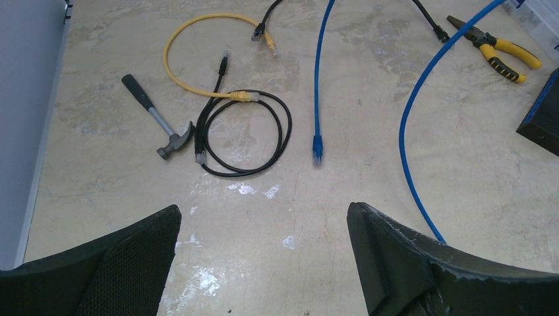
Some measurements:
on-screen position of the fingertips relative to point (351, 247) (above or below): Above.
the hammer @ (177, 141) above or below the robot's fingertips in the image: Above.
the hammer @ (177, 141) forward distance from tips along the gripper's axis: 20 cm.
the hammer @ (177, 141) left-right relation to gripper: Left.
